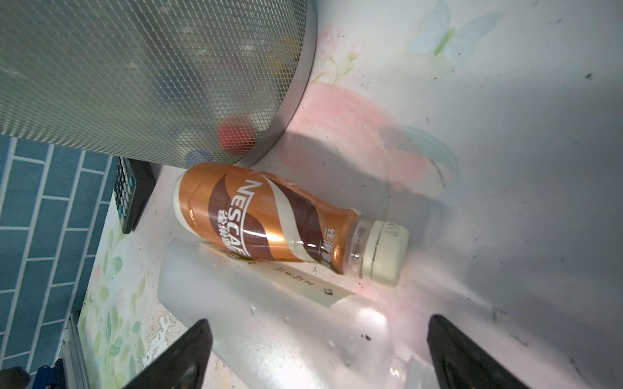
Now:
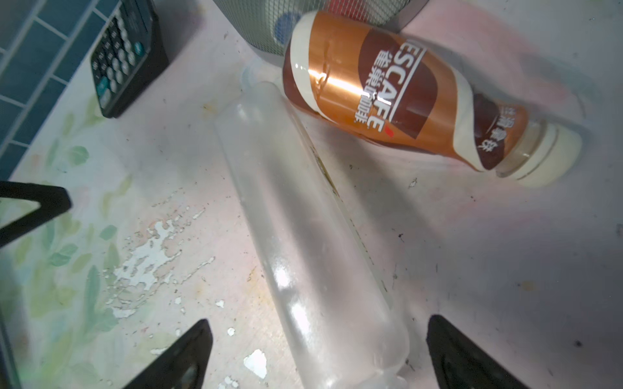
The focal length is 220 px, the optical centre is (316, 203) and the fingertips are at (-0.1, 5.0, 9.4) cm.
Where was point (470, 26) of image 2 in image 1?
[338, 109]
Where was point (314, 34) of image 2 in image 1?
[183, 186]
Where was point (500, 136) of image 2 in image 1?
[328, 247]
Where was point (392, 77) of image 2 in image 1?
[233, 217]
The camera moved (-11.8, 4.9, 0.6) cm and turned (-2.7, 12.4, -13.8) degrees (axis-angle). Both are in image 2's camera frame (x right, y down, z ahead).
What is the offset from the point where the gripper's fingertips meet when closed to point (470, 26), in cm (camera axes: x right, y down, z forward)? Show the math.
Match in image 1: (338, 109)
Lens distortion: small
Corrected for the turn = (338, 109) rotated by (2.7, -12.4, 13.8) degrees = (314, 100)
Disparity in x = 314 − 470 = -156 px
Pixels from centre = 314 − 316 = -2 px
Depth = (focal length × move right − pixels from centre × move ahead) ÷ disparity = (220 × (-11.8) − (-2) × 0.6) ÷ (-156) = (-2596 − (-1.2)) ÷ (-156) = -2594.8 ÷ (-156) = 16.6 cm
Right of the camera ≈ 11.6 cm
Down from the camera ≈ -12.6 cm
From the fingertips = (right, down, depth) − fingertips = (11.6, -12.6, 16.6) − (-0.1, 5.0, 9.4) = (11.7, -17.6, 7.2) cm
Between the fingers? no
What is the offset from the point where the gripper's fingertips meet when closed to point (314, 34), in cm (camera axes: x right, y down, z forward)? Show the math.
Match in image 1: (183, 186)
Lens distortion: small
Corrected for the turn = (183, 186) rotated by (2.7, -12.4, 13.8) degrees = (117, 128)
Disparity in x = 117 − 314 = -197 px
Pixels from centre = 117 − 316 = -199 px
Depth = (focal length × move right − pixels from centre × move ahead) ÷ disparity = (220 × (-11.8) − (-199) × 0.6) ÷ (-197) = (-2596 − (-119.4)) ÷ (-197) = -2476.6 ÷ (-197) = 12.6 cm
Right of the camera ≈ -0.1 cm
Down from the camera ≈ -9.1 cm
From the fingertips = (right, down, depth) − fingertips = (-0.1, -9.1, 12.6) − (-0.1, 5.0, 9.4) = (0.0, -14.1, 3.2) cm
Between the fingers? no
